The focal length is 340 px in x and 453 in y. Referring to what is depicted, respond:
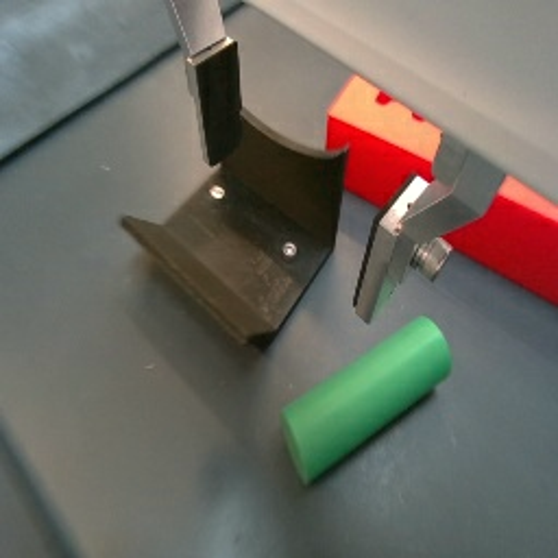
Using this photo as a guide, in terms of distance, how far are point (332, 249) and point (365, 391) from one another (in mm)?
102

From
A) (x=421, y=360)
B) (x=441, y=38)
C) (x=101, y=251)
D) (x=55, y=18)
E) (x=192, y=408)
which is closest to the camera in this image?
(x=441, y=38)

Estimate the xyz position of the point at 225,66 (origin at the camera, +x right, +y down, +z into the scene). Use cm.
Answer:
(-2.0, -6.9, 14.7)

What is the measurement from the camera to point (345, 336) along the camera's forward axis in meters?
0.235

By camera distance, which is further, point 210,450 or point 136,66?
point 136,66

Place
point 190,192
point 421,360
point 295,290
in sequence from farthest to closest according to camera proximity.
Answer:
point 190,192, point 295,290, point 421,360

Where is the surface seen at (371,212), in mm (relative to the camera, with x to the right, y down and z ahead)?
(84, -42, 287)

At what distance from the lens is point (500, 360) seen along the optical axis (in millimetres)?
225

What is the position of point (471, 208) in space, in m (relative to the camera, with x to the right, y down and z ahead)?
(0.054, -0.014, 0.091)

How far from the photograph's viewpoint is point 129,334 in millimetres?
238

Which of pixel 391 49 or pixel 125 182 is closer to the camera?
pixel 391 49

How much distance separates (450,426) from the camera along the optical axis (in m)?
0.206

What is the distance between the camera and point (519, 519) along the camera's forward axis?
7.21 inches

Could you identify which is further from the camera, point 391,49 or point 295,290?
point 295,290

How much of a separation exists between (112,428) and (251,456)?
0.288ft

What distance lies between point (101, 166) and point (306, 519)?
0.287 metres

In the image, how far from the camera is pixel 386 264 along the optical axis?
0.117 m

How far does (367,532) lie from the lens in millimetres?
182

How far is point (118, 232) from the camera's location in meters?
0.282

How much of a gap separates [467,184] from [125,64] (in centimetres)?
39.6

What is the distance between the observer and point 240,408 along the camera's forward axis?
0.213 metres

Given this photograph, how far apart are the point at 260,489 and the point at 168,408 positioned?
0.068 metres

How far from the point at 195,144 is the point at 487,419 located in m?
0.292
